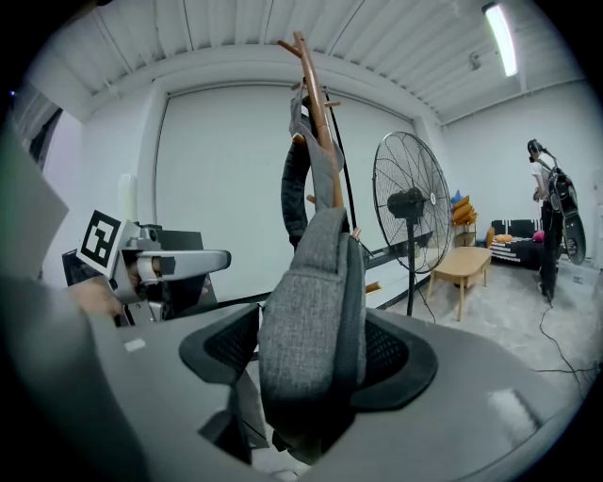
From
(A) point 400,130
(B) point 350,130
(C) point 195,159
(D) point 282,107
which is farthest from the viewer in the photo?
(A) point 400,130

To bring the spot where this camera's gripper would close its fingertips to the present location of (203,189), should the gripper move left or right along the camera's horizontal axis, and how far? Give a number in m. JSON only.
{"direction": "left", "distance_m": 0.799}

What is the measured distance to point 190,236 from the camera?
46.4 centimetres

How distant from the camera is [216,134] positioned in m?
0.969

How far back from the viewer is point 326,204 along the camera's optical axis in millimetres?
233

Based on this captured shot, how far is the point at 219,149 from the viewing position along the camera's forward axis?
0.987 m

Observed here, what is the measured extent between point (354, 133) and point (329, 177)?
162.4cm

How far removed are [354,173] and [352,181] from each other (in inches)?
3.64

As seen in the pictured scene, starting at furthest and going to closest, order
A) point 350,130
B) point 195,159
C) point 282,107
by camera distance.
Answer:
point 350,130
point 282,107
point 195,159

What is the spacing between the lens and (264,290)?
1.143m

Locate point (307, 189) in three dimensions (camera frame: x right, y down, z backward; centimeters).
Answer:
(3.5, -41.3, -120.4)

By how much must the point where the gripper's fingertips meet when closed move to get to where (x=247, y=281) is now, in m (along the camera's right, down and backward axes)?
(-0.458, 0.320, -0.994)

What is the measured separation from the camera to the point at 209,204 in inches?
39.11

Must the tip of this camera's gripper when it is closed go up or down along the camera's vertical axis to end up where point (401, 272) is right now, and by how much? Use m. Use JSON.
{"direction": "down", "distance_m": 0.359}

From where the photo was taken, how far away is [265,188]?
3.659 feet

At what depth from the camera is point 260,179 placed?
1102mm

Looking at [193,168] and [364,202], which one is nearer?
[193,168]

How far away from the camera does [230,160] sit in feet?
3.353

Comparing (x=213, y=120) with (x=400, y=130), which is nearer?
(x=213, y=120)

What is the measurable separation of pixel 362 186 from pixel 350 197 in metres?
0.198

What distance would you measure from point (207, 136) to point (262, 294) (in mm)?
1457

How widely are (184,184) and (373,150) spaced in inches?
77.59

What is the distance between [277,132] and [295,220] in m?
1.245

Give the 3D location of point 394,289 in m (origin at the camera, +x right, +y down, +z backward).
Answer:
(0.968, 0.563, -1.320)

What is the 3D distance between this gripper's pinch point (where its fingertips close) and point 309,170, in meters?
1.263

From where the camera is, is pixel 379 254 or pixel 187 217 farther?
pixel 379 254

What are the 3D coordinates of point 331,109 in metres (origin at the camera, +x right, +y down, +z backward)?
(0.310, -1.435, -1.269)
